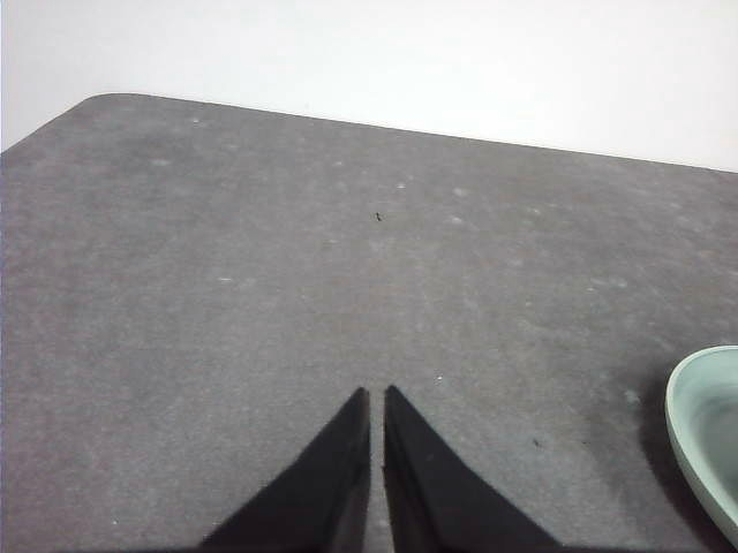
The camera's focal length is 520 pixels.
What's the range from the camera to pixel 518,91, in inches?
Approximately 27.4 in
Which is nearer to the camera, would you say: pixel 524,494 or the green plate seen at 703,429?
Pixel 524,494
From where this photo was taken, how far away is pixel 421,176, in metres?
Approximately 0.572 m
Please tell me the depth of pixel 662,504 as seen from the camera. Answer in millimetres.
Approximately 256 mm
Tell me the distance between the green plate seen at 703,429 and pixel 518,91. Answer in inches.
Approximately 20.3 in
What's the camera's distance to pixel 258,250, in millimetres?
Approximately 394 mm
